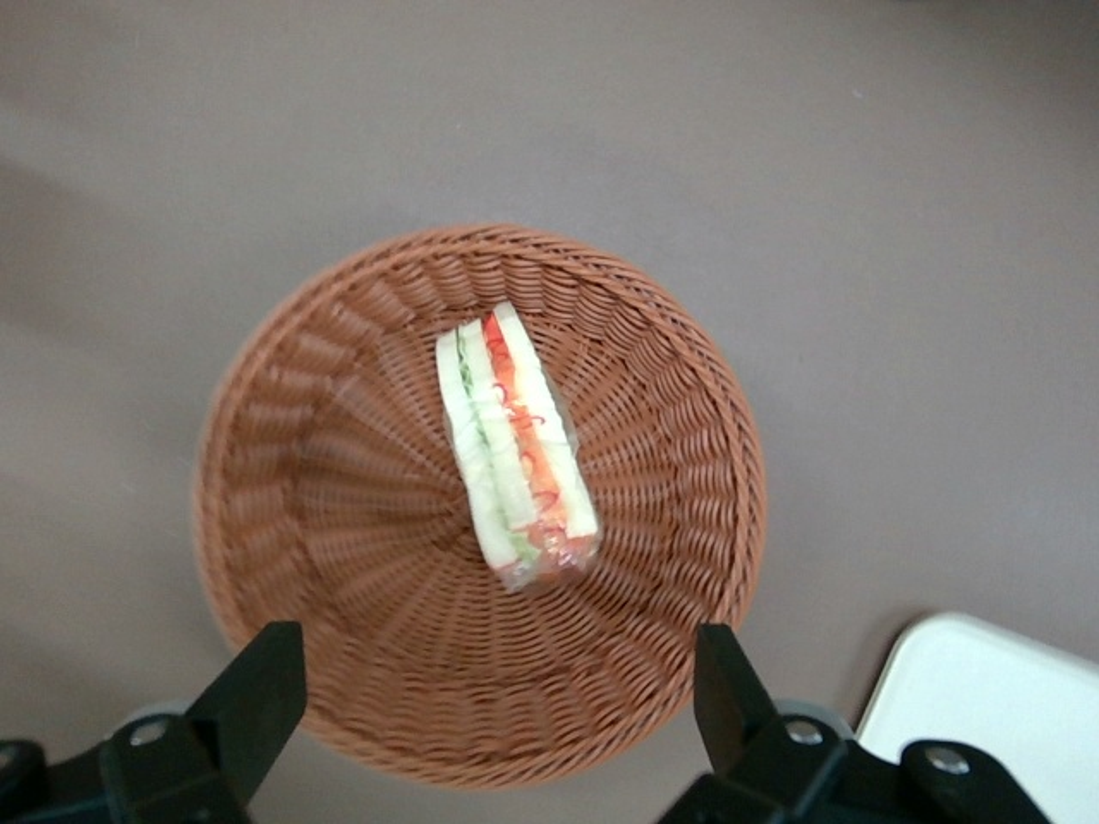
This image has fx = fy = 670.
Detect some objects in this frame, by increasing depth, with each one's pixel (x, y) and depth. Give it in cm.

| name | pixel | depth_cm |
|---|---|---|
| wrapped sandwich | [533, 514] | 27.1 |
| brown wicker basket | [330, 496] | 37.8 |
| white plastic board | [1032, 706] | 41.4 |

